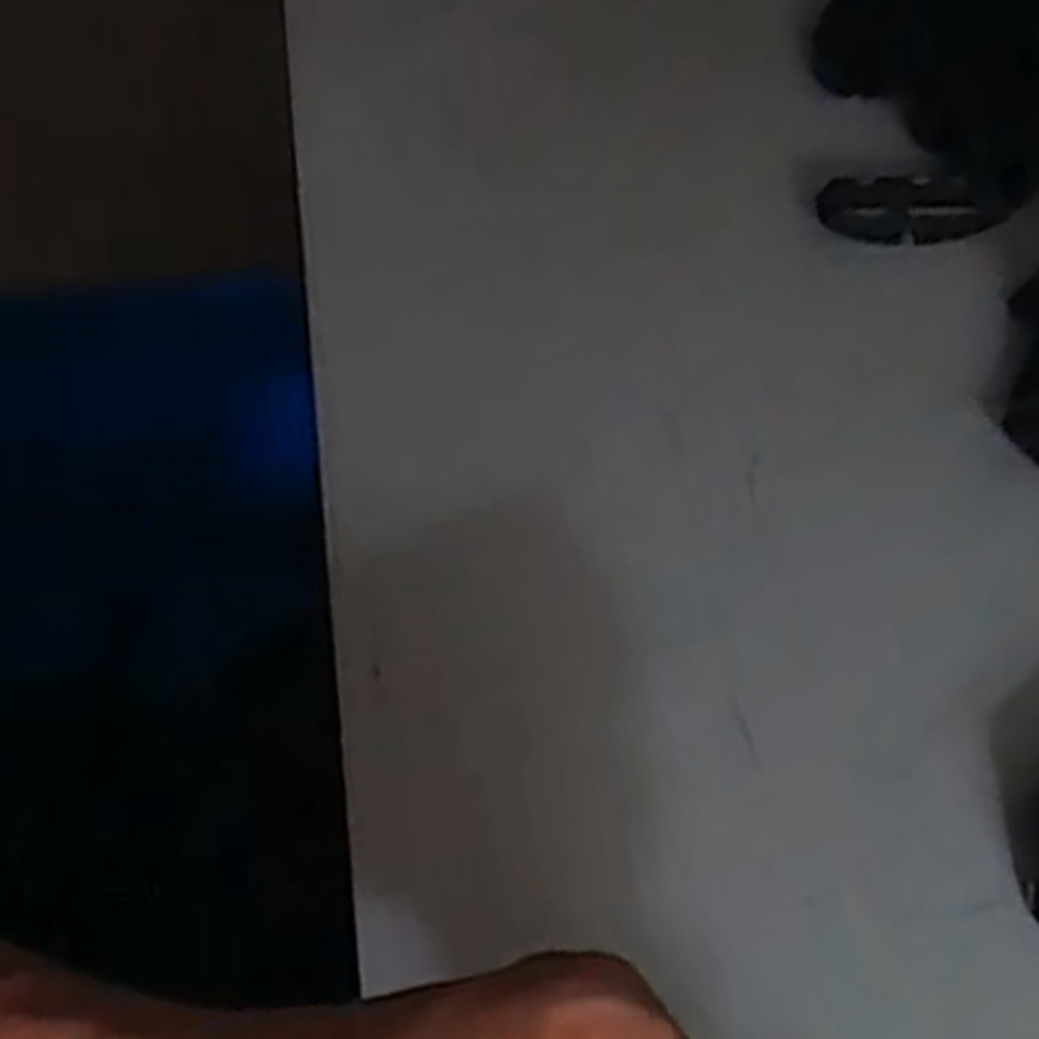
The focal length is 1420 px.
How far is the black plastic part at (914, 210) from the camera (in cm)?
54.9
